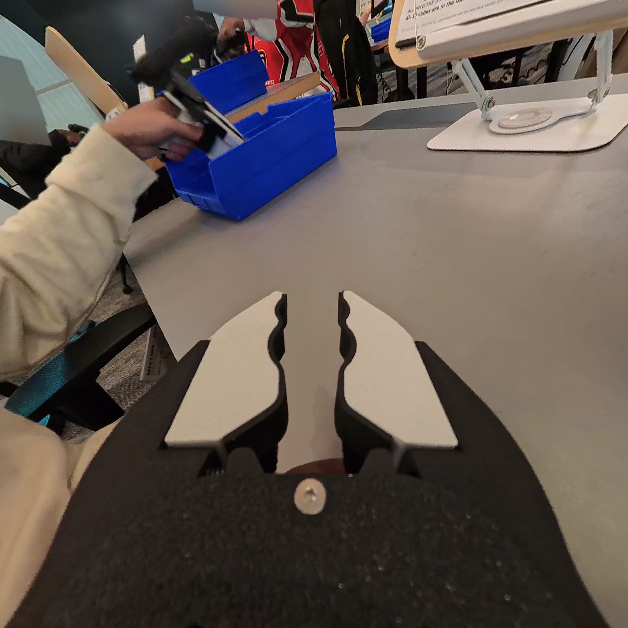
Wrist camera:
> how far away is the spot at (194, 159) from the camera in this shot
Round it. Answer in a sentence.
I'd estimate 0.55 meters.
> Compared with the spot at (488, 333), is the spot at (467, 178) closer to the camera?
no
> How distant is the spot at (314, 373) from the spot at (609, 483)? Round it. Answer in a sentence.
I'd say 0.17 meters.
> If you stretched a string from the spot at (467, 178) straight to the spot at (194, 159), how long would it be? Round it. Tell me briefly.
0.51 meters
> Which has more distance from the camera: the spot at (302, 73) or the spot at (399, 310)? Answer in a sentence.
It would be the spot at (302, 73).
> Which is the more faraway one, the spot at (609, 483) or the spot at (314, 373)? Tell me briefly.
The spot at (314, 373).
